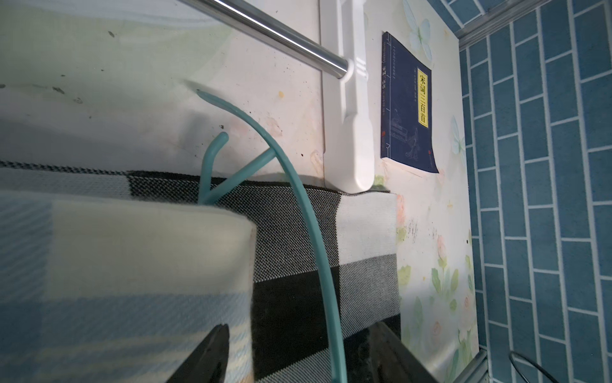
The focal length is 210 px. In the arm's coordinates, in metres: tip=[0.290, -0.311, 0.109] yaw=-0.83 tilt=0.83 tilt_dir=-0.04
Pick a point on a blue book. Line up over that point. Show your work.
Blue book: pixel (406, 76)
Going straight down, the gripper lands at: (226, 282)
Gap right in the picture ≈ 0.281 m
Gap up in the picture ≈ 0.266 m
Picture right, in the arm's axes = (cos(yaw), sin(yaw)) = (cos(-0.83), sin(-0.83)) = (0.675, -0.738)
Picture up, in the arm's axes = (-sin(yaw), cos(yaw)) = (0.738, 0.675)
Move = gap right × picture right + gap up × picture up = 0.281 × (0.675, -0.738) + 0.266 × (0.738, 0.675) = (0.386, -0.028) m
Goal = tip + move = (0.290, -0.311) + (0.386, -0.028) = (0.676, -0.339) m
Distance to move = √(0.386² + (-0.028)²) = 0.387 m
Lined up to begin with (within 0.02 m)? 0.387 ≥ 0.02, so no
